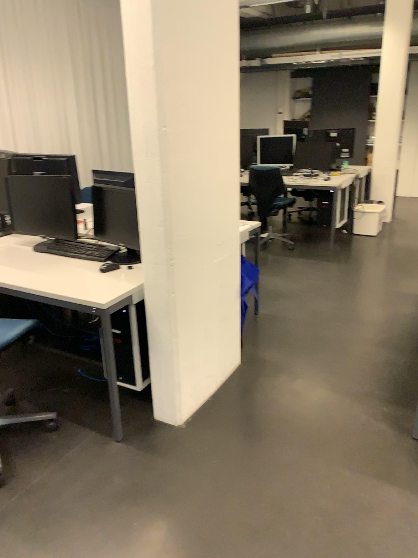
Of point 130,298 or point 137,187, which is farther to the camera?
point 130,298

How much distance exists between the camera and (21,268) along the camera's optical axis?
253 cm

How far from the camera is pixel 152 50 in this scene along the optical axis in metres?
1.80

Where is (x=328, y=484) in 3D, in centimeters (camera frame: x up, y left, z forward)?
(-89, -51, 195)

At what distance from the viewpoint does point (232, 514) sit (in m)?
1.80

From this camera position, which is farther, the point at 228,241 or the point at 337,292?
the point at 337,292

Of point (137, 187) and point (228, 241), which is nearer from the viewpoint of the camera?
point (137, 187)

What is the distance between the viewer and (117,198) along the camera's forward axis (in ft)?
8.38

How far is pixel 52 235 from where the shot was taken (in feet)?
9.39

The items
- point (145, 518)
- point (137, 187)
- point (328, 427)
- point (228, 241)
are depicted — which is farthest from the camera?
point (228, 241)

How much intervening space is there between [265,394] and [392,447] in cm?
70

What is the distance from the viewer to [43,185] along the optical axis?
274 centimetres

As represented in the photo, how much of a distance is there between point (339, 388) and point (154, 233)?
1.41 m

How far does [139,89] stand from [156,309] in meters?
0.97

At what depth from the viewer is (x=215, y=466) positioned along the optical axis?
6.75ft

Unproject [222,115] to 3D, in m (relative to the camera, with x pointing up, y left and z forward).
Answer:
(0.76, -0.07, 2.24)

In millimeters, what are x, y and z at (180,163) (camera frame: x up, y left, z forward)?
(474, 119, 2002)

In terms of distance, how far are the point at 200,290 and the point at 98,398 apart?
88 centimetres

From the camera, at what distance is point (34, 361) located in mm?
2980

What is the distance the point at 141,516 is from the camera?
1.80 m

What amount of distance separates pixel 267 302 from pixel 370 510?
2.11 metres

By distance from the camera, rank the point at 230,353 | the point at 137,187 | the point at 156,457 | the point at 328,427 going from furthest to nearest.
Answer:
the point at 230,353, the point at 328,427, the point at 156,457, the point at 137,187

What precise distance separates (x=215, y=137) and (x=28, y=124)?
3.28m
